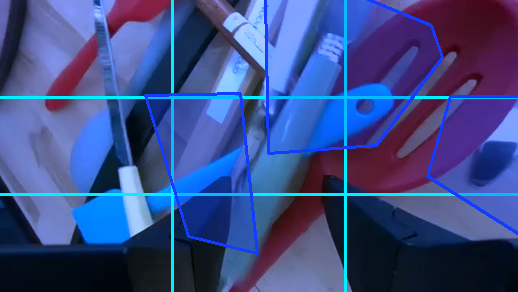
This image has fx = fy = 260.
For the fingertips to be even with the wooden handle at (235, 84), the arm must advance 0.034m.
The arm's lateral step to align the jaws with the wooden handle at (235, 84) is 0.021m to the left.
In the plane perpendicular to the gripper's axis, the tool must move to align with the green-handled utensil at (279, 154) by 0.002m to the left and 0.017m up.
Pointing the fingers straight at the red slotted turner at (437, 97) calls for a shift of 0.055m to the right and 0.039m up.
